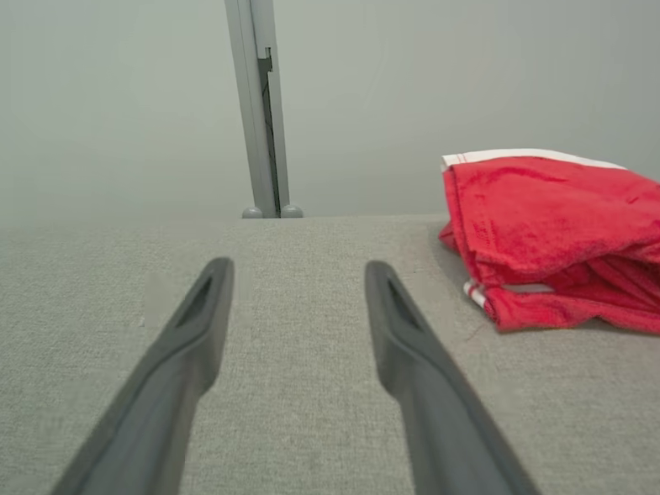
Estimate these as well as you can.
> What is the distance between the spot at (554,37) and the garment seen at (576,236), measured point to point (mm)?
480
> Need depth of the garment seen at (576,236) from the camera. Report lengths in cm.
25.9
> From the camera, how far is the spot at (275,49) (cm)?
61.7
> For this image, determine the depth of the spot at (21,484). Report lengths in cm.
18.1
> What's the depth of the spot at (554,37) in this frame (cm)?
59.9
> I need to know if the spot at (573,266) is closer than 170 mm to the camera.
nope
